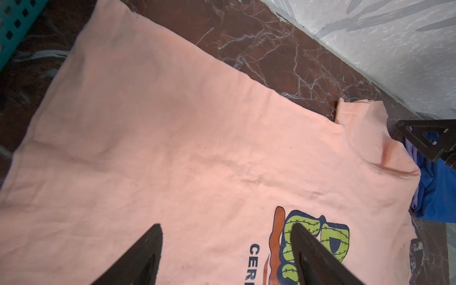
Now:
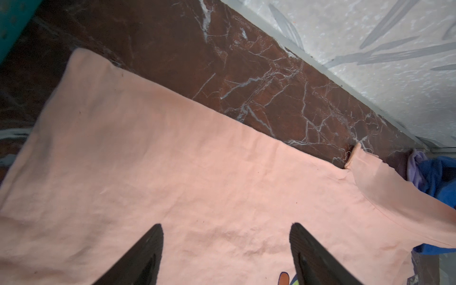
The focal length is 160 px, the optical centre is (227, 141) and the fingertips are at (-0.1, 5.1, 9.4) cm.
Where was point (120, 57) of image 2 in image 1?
[135, 6]
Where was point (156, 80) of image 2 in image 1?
[164, 25]
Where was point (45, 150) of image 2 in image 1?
[79, 66]
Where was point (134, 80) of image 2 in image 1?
[147, 23]
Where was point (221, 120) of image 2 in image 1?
[219, 65]
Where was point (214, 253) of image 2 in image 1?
[215, 175]
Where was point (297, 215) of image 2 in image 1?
[291, 158]
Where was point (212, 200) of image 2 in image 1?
[211, 131]
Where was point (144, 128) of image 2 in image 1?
[154, 62]
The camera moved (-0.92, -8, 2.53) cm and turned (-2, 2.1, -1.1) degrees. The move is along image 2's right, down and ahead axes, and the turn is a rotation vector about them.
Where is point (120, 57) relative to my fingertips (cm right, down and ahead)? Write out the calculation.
Same point in image 1: (135, 6)
Lens distortion: small, but non-square pixels can throw off triangulation
Depth by eye ≈ 14.6 cm
Right of the camera ≈ -9.7 cm
Down from the camera ≈ -7.2 cm
Offset = (right, down, depth) - fingertips = (-9.7, -7.2, 14.6) - (-0.1, 5.1, 9.4) = (-9.6, -12.3, 5.2) cm
Would the fingertips close on that exact spot? no
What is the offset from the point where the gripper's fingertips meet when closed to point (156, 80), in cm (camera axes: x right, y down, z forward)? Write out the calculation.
Same point in image 1: (164, 25)
Lens distortion: small, but non-square pixels can throw off triangulation
Depth by eye ≈ 15.8 cm
Right of the camera ≈ -7.0 cm
Down from the camera ≈ -5.7 cm
Offset = (right, down, depth) - fingertips = (-7.0, -5.7, 15.8) - (-0.1, 5.1, 9.4) = (-6.9, -10.8, 6.4) cm
Would the fingertips close on that exact spot? no
